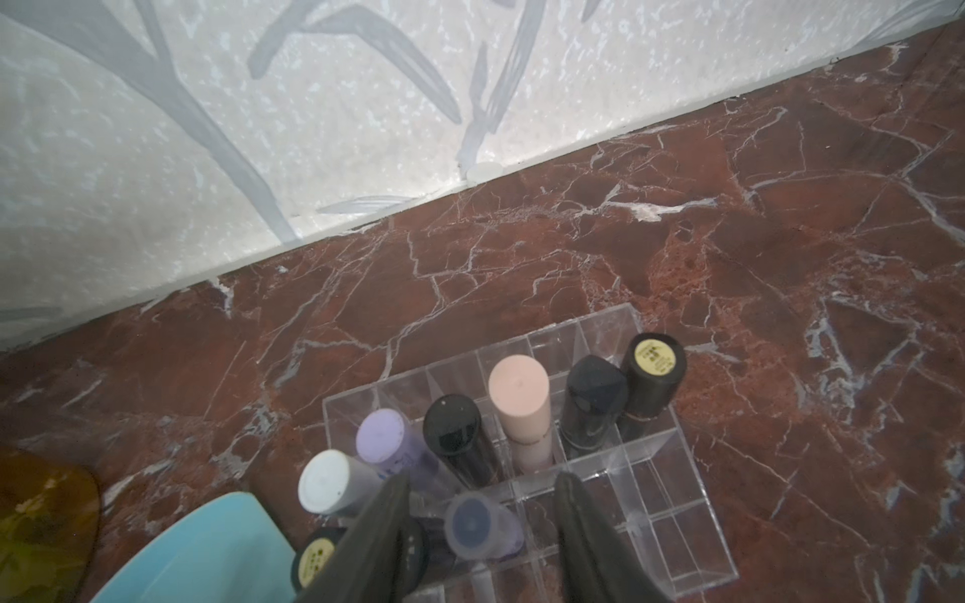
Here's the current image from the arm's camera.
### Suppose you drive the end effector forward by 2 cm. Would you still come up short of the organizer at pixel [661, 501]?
yes

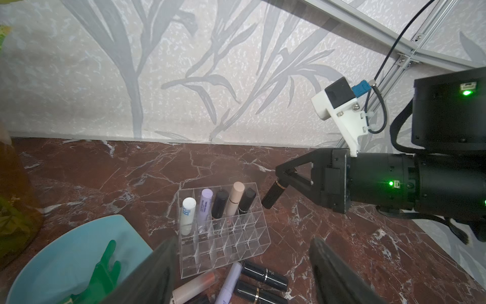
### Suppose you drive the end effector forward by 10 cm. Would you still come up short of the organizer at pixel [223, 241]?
yes

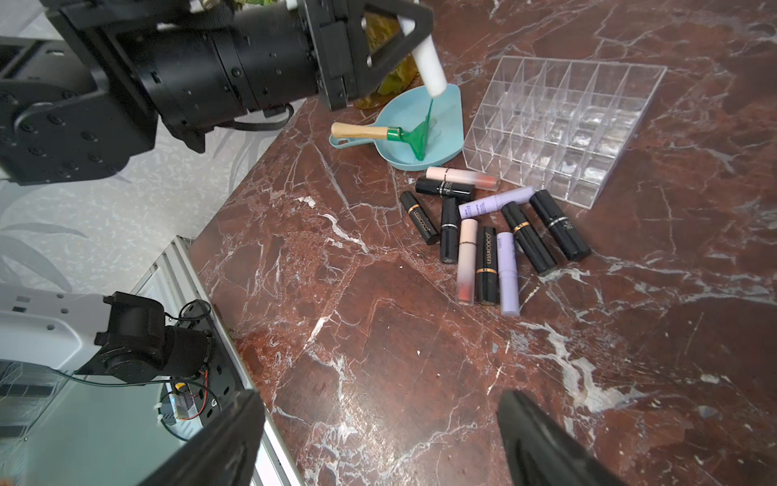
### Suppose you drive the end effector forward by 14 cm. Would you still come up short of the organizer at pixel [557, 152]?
yes

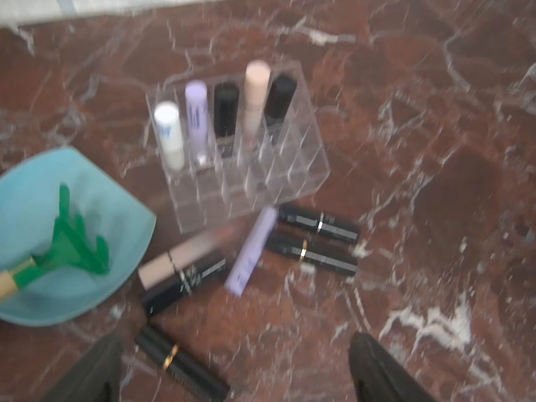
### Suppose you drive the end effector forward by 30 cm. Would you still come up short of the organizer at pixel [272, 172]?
no

